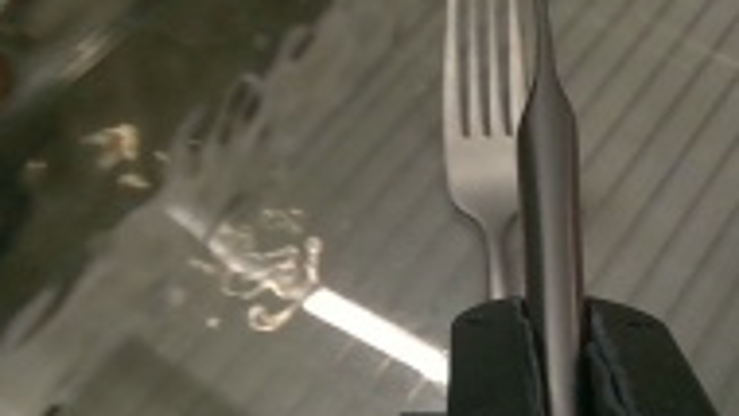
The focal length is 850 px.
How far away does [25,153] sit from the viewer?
0.196m

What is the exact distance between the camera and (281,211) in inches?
9.12

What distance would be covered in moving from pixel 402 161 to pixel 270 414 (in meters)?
0.078

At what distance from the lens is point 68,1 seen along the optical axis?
0.619ft

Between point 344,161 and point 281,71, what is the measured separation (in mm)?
29

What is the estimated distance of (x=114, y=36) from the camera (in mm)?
201

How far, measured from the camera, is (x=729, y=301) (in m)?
0.205

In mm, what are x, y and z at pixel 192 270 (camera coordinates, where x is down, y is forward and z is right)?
(17, 226, -45)

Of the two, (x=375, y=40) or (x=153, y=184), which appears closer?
(x=153, y=184)

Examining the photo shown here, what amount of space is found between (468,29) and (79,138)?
0.380 ft

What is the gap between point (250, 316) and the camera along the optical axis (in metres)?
0.217

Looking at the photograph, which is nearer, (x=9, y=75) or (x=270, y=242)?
(x=9, y=75)

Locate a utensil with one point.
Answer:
(554, 208)

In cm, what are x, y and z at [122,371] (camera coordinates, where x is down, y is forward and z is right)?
(4.1, 21.3, -6.0)

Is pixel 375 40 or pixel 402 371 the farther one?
pixel 375 40

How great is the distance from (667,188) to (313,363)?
105 millimetres

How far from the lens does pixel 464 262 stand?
0.218 m

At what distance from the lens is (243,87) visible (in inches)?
8.63
